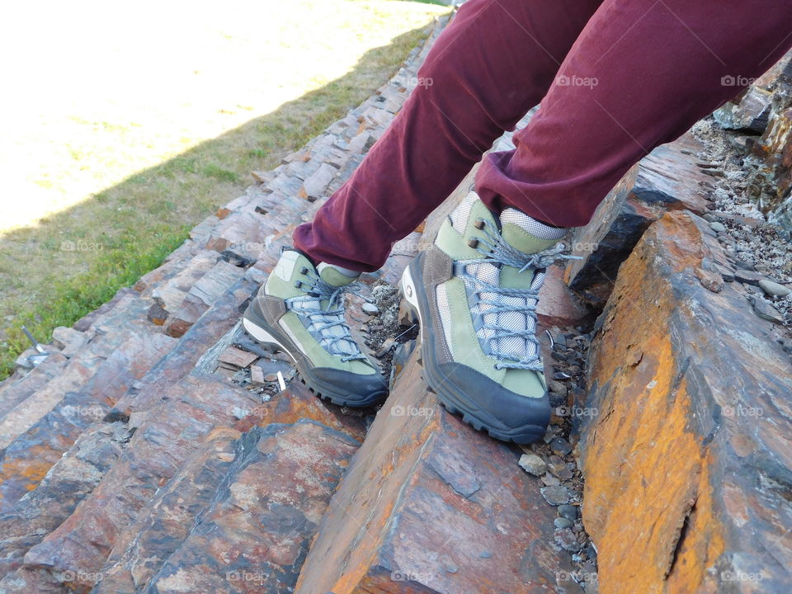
[request] Please work out how wide the hiking boot at x=484, y=318 is.
Options: 4 centimeters | 11 centimeters | 7 centimeters | 2 centimeters
[reply] 11 centimeters
[request] Quick one: depth of the hiking boot at x=484, y=318?
Options: 87 centimeters | 42 centimeters | 179 centimeters
[reply] 87 centimeters
[request] If I'm looking through this camera, how far away is the rubber sole at x=444, y=387?
Options: 84 centimeters | 8 centimeters | 38 centimeters | 18 centimeters
[reply] 84 centimeters
